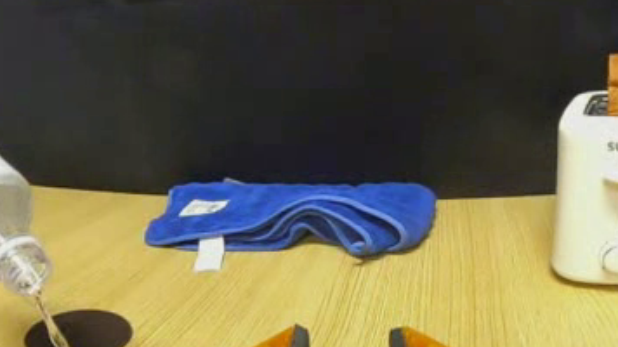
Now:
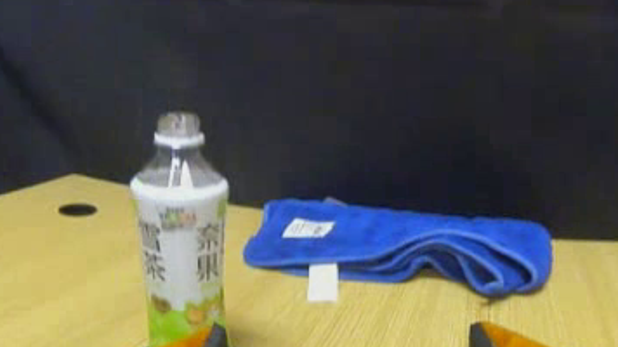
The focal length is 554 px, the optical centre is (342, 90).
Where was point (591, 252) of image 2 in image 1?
[477, 209]
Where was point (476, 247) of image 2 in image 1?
[345, 210]
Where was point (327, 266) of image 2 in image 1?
[214, 239]
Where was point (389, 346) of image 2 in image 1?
[256, 306]
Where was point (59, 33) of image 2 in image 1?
out of view
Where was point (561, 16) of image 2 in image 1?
out of view
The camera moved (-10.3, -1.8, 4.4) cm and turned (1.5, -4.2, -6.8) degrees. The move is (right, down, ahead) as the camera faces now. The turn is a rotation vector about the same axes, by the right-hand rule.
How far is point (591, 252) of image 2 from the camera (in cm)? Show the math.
Match in image 1: (477, 209)
Lens distortion: too large to triangulate
Estimated depth ≈ 56.9 cm
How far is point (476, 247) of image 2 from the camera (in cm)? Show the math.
Match in image 1: (345, 210)
Lens distortion: too large to triangulate
Estimated depth ≈ 50.4 cm
